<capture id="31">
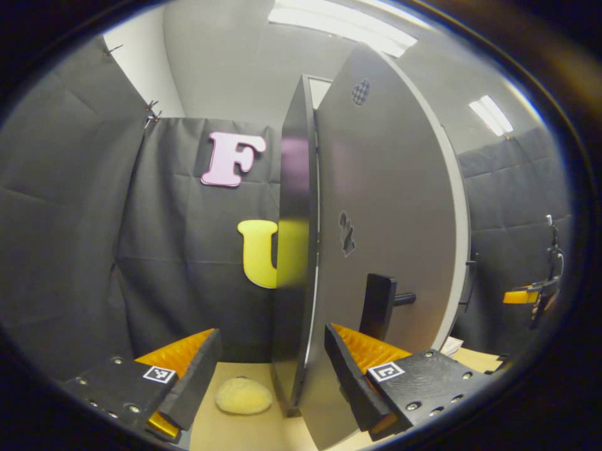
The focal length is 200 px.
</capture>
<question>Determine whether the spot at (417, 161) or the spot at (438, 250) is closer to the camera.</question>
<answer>spot at (438, 250)</answer>
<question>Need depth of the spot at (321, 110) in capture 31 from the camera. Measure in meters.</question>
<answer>0.410</answer>
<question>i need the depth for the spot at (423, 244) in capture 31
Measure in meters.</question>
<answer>0.162</answer>
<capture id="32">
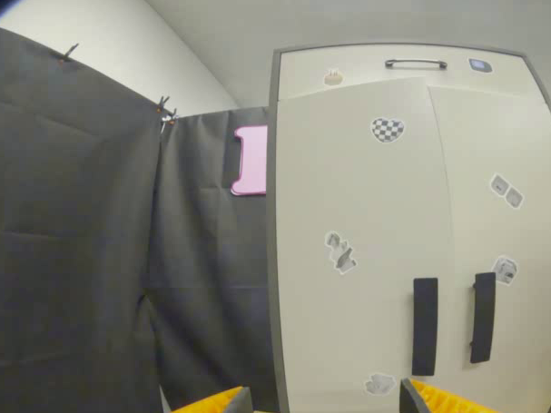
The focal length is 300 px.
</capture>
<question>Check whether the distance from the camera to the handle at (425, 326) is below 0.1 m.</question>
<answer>no</answer>
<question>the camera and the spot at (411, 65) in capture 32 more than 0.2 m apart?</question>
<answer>yes</answer>
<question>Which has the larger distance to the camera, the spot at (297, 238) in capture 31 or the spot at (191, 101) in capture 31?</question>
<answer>spot at (191, 101) in capture 31</answer>
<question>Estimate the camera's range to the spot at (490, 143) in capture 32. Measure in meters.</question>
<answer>0.349</answer>
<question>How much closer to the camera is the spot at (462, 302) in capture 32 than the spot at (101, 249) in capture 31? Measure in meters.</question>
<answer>0.157</answer>
